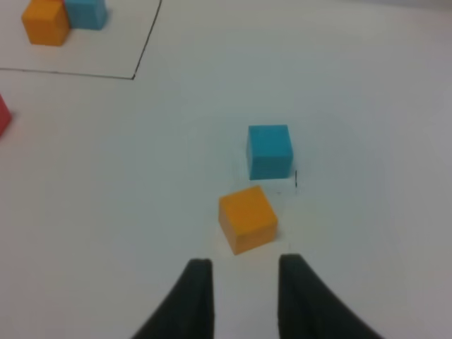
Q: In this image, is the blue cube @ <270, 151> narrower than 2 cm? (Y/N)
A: N
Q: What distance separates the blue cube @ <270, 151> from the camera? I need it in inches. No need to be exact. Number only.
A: 16
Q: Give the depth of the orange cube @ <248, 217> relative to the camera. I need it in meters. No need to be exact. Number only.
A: 0.37
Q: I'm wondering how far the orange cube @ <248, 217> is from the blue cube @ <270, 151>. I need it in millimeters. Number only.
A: 79
